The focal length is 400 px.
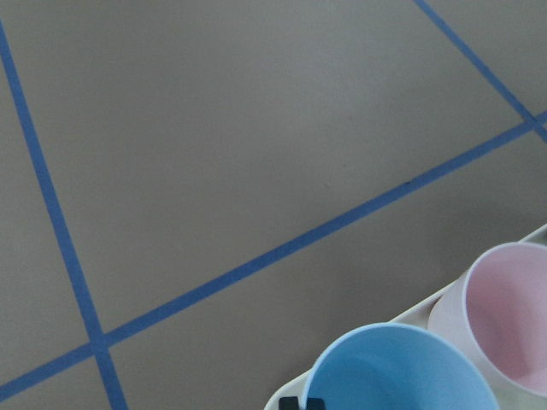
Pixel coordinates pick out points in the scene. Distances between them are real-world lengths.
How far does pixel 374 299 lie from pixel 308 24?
0.279m

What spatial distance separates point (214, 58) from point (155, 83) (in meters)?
0.062

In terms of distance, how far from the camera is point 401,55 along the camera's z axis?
384 mm

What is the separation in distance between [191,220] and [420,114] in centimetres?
22.2

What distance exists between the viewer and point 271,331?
279mm

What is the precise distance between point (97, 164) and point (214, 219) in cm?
11.4

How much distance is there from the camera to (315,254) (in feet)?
0.990

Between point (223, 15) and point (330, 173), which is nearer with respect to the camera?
point (330, 173)

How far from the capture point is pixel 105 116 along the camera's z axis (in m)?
0.356

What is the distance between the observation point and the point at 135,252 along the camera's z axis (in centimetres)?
30.4

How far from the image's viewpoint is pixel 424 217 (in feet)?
1.030

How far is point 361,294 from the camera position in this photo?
0.290 meters

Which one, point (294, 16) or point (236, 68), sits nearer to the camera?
point (236, 68)

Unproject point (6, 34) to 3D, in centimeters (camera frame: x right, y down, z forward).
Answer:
(-27.0, -17.5, 39.9)

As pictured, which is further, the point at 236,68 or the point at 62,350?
the point at 236,68

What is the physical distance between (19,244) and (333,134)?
0.882 ft

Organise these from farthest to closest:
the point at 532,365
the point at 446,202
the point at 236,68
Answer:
the point at 236,68 > the point at 446,202 > the point at 532,365

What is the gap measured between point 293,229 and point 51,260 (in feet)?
0.609

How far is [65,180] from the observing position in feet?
1.081

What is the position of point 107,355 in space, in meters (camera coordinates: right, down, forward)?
(-0.115, 0.102, 0.273)

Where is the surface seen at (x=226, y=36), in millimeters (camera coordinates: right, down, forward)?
(-47, -170, 395)

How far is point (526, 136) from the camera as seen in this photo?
34.5 centimetres

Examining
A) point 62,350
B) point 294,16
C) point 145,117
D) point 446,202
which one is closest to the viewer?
point 62,350
